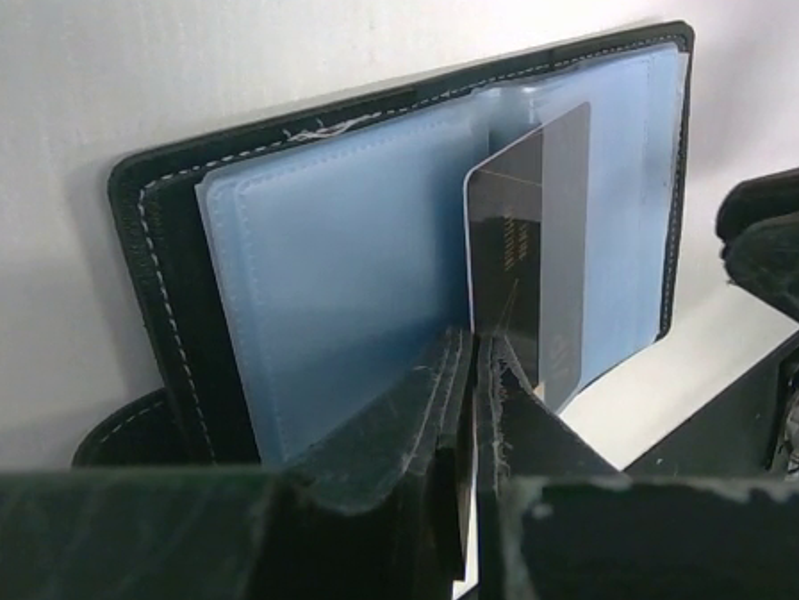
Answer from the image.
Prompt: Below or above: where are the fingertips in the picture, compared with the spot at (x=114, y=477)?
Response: Above

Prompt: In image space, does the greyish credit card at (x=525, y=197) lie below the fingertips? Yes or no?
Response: No

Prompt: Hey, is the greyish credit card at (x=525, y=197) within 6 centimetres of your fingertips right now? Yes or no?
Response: Yes

